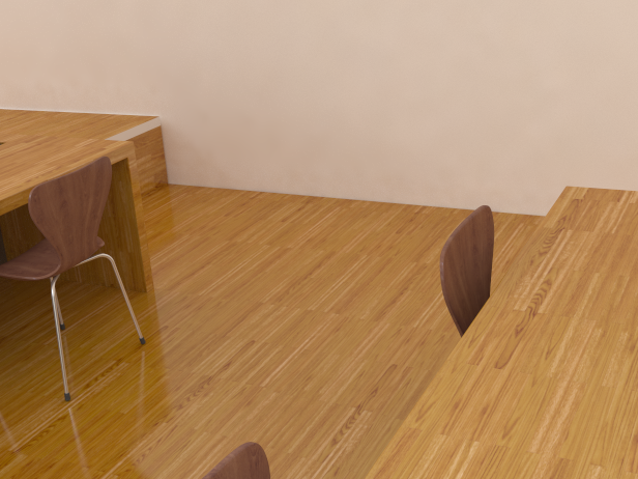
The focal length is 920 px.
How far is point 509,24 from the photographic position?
13.0 ft

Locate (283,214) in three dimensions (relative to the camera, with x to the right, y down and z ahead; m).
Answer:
(-0.17, -0.12, 4.42)

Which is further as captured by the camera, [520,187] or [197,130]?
[197,130]

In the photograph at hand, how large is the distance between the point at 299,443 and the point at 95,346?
39.1 inches

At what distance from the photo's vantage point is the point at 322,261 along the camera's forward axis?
150 inches

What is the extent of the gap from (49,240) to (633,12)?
8.08 ft

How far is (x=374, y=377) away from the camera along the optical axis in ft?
9.48

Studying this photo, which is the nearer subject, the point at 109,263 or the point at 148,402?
the point at 148,402

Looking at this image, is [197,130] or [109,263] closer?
[109,263]

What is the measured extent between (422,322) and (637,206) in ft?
3.28

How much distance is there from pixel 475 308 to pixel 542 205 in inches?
82.8

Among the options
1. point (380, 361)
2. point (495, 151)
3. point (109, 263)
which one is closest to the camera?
point (380, 361)

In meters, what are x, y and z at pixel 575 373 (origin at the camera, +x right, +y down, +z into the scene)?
(0.46, 0.24, 1.65)

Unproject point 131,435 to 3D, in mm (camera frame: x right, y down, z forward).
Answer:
(-549, 573, 2650)

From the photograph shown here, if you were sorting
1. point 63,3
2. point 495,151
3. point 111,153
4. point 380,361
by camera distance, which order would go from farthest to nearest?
point 63,3 → point 495,151 → point 111,153 → point 380,361

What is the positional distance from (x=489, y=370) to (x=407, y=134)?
2754 mm

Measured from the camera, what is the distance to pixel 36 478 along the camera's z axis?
2473 mm

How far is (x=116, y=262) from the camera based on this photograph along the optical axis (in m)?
3.64

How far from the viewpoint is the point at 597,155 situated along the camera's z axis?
3.99 metres

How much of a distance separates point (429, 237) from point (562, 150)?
2.28 feet

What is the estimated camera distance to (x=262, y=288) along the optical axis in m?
3.60

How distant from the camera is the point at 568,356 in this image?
171 centimetres

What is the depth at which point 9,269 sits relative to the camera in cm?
293
